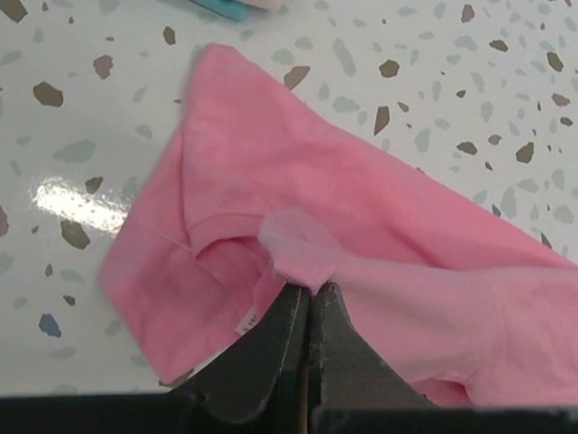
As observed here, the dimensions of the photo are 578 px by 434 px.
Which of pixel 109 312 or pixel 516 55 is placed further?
pixel 516 55

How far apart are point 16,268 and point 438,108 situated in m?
0.32

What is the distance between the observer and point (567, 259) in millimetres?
392

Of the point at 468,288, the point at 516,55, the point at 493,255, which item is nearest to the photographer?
the point at 468,288

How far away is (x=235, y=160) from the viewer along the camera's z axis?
360mm

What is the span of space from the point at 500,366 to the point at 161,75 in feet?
1.00

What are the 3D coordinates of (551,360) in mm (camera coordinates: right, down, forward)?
(185, 102, 353)

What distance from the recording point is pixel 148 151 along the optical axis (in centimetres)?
35.6

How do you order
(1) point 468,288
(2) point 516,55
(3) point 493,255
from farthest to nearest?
1. (2) point 516,55
2. (3) point 493,255
3. (1) point 468,288

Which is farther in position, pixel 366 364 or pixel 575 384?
pixel 575 384

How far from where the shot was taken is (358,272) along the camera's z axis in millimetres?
268

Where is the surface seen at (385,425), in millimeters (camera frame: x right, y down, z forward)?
(6, 13, 33)

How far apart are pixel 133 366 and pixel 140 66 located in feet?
0.64

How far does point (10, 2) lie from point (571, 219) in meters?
0.46

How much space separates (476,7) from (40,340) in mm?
424

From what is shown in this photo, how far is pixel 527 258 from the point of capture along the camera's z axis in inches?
14.77

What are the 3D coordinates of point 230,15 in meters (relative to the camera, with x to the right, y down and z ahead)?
(-0.042, -0.146, 0.380)

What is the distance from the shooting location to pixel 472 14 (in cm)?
44.4

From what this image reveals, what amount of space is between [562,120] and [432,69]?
0.445 ft

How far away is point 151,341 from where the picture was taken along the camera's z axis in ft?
1.10

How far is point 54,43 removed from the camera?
13.91 inches

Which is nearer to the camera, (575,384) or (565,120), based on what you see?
(575,384)

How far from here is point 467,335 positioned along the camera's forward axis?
32.2cm
